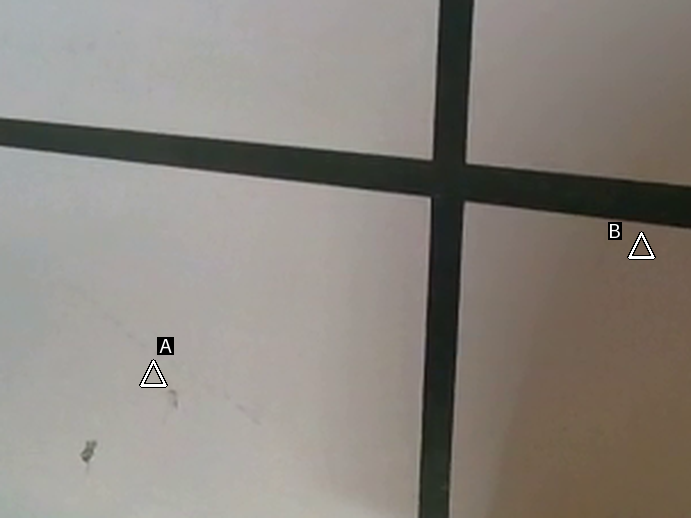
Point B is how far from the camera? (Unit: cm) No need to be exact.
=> around 8cm
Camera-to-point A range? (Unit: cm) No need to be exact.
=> around 12cm
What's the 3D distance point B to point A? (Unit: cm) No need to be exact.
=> around 7cm
